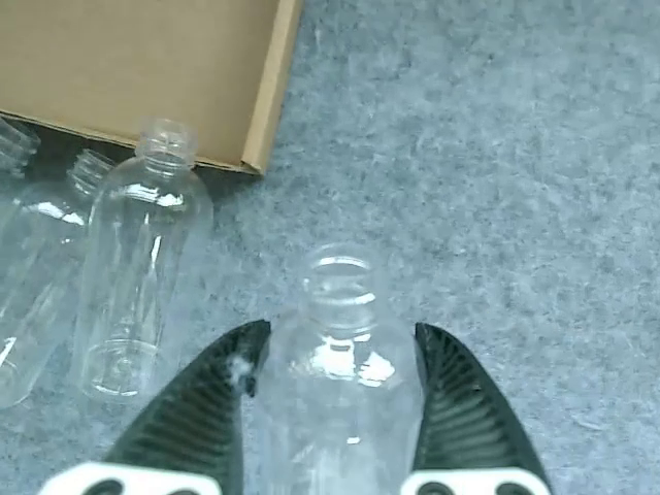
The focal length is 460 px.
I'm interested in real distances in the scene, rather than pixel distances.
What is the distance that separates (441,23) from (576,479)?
225 mm

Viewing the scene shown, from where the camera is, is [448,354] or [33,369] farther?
[33,369]

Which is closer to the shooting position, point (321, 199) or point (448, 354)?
point (448, 354)

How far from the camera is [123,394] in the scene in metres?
0.21

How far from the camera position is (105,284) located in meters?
0.21

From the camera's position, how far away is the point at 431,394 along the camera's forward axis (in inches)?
3.75

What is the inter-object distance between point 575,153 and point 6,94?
0.26 m

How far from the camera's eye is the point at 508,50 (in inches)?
8.37

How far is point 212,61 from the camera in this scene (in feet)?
0.68

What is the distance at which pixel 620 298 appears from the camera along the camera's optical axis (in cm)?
22.1

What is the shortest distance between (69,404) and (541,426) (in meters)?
0.22

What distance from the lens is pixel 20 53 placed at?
0.668 feet

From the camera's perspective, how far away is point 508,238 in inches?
8.55

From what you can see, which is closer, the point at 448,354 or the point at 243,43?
the point at 448,354

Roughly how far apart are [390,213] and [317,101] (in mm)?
61

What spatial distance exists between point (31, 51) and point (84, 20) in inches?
1.06

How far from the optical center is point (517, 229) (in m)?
0.22

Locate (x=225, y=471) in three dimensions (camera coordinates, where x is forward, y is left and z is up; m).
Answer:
(0.081, 0.020, -0.039)

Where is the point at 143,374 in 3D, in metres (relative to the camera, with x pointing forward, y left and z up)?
(0.215, 0.091, -0.058)

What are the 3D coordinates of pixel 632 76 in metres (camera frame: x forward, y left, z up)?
(0.216, -0.135, 0.079)

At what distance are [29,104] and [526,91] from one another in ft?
0.73
